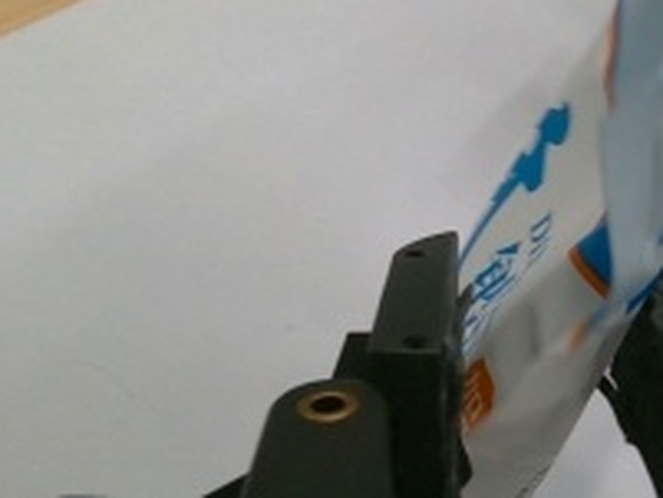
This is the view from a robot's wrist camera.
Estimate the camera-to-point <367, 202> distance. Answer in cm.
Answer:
27.7 centimetres
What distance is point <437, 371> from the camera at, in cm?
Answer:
7.7 centimetres
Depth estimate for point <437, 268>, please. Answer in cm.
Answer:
9.7 centimetres
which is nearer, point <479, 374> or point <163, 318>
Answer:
Point <479, 374>
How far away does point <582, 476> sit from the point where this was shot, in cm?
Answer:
21.6 centimetres
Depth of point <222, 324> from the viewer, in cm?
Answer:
23.6 centimetres
